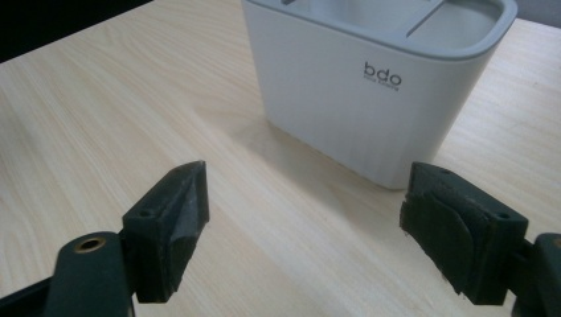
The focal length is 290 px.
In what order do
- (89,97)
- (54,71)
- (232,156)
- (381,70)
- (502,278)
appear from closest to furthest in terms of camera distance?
1. (502,278)
2. (381,70)
3. (232,156)
4. (89,97)
5. (54,71)

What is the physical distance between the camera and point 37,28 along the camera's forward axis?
0.493 metres

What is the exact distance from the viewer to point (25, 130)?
290mm

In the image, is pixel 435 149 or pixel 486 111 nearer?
pixel 435 149

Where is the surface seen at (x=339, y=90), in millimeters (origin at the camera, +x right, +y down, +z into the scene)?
(36, -41, 173)

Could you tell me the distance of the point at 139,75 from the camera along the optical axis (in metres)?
0.335

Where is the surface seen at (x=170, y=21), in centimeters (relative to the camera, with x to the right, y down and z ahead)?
(-16.0, -19.9, 41.6)

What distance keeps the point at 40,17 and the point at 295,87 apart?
546 mm

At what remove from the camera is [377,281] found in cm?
17.6

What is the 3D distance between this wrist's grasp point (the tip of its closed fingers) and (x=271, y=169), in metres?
0.124

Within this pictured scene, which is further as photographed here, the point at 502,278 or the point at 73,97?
the point at 73,97

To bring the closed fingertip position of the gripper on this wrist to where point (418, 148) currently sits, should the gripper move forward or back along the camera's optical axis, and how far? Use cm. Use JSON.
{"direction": "forward", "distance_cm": 6.1}

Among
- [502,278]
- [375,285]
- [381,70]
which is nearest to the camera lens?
[502,278]

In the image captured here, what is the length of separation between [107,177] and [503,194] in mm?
310

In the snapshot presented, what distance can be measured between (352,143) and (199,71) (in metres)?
0.214

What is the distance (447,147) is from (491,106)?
74 mm

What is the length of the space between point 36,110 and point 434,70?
0.380 meters

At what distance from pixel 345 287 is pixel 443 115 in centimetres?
11.4

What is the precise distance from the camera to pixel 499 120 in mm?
252

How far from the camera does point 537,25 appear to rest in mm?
349

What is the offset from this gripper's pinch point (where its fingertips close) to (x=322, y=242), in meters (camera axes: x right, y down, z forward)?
(0.020, 0.050, 0.081)

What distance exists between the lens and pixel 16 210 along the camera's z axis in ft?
0.753

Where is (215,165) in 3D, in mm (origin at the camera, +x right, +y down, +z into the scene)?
(-55, 6, 242)

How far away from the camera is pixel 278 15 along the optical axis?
165 millimetres

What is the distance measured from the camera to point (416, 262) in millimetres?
181

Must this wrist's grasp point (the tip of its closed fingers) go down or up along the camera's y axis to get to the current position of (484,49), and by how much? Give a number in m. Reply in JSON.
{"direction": "up", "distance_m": 0.054}

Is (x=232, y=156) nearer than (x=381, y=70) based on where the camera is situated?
No
